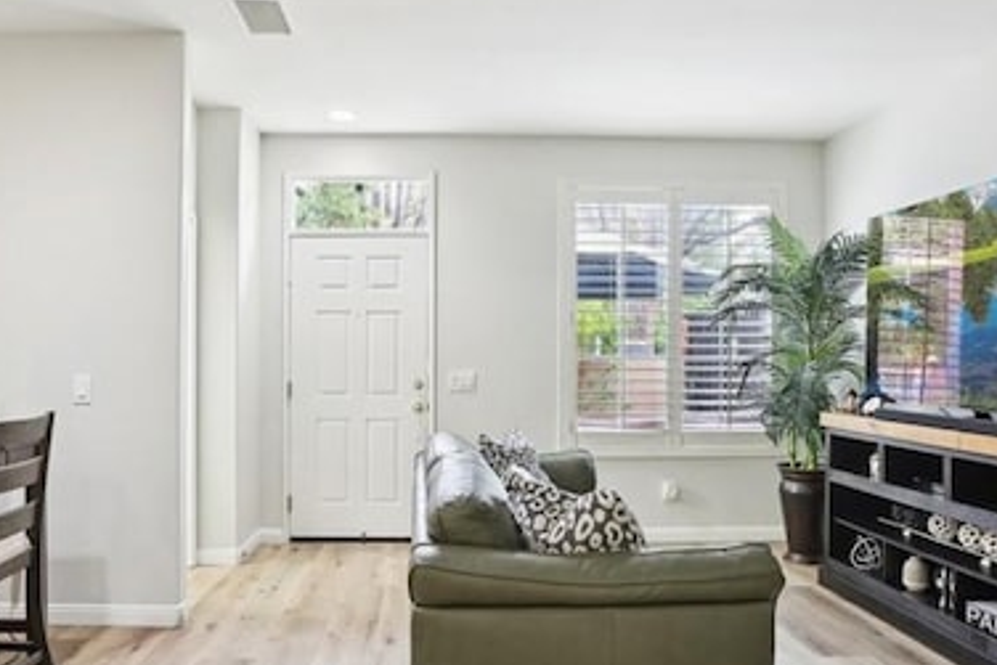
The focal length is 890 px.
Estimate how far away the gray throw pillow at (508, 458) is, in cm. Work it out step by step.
Opposite edges: (479, 434), (549, 479)
Real size ~ 34.6 cm
Size in the image = sqrt((549 - 479)**2 + (479 - 434)**2) = 83 px
Distance = focal length * real size / size in the image = 890 * 34.6 / 83 = 371.0 cm
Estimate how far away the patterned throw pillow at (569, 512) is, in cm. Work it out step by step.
Opposite edges: (507, 503), (644, 539)
Real size ~ 35.3 cm
Size in the image = sqrt((644 - 507)**2 + (539 - 503)**2) = 142 px
Distance = focal length * real size / size in the image = 890 * 35.3 / 142 = 221.2 cm
